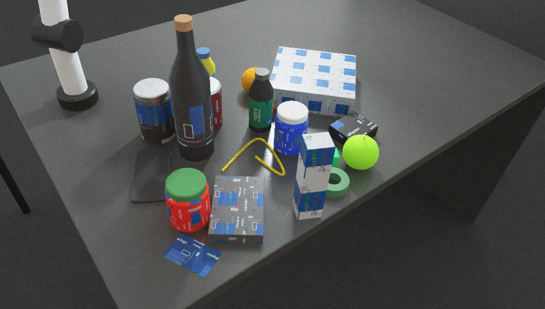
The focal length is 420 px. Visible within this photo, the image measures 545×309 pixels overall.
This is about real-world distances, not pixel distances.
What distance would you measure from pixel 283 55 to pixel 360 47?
0.966 ft

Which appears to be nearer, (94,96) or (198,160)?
(198,160)

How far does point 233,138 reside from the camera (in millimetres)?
944

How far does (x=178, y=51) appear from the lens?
738 mm

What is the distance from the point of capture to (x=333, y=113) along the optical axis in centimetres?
101.4

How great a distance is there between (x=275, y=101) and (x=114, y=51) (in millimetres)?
508

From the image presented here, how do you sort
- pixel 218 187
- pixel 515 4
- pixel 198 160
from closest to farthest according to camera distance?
pixel 218 187 → pixel 198 160 → pixel 515 4

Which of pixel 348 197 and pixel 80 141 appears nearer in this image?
pixel 348 197

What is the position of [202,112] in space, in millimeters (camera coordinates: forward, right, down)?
(807, -134, -80)

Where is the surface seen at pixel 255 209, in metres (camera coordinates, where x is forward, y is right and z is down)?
(0.769, -0.031, 0.100)

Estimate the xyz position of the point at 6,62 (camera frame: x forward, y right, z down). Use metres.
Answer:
(2.430, -1.535, -0.533)

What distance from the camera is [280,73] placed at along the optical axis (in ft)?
3.408

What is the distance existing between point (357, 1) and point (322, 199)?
99.7cm

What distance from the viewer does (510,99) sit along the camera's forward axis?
1109mm

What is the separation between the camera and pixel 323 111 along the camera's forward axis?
3.329ft

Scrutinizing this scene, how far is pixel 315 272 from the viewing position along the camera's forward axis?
154.2cm

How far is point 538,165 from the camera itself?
6.614ft

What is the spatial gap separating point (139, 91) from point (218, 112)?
0.175 metres

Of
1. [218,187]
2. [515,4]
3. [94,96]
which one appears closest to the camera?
[218,187]

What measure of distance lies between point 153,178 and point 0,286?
101.0 cm

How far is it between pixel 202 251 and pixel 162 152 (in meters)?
0.260

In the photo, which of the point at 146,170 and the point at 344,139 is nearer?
the point at 146,170

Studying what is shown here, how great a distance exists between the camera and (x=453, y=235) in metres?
1.695
